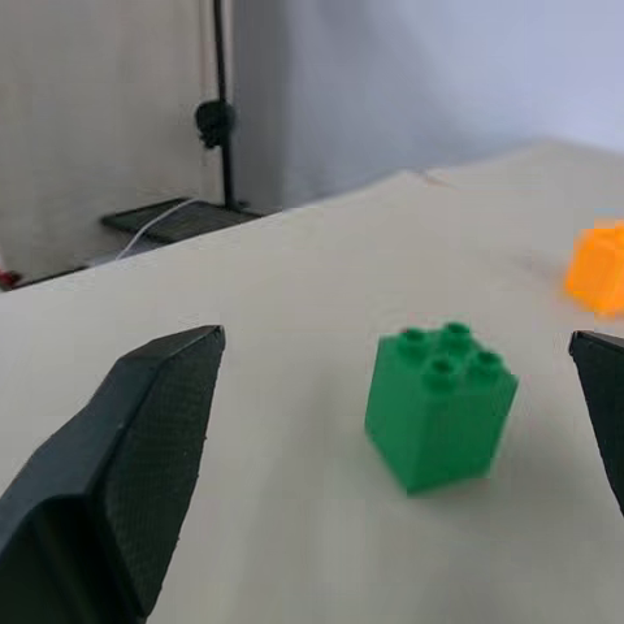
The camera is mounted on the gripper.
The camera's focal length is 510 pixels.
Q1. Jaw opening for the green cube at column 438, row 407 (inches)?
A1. 1.6in

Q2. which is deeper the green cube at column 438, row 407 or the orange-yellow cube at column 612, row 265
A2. the orange-yellow cube

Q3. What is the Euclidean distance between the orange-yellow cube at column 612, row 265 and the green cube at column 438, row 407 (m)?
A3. 0.166m

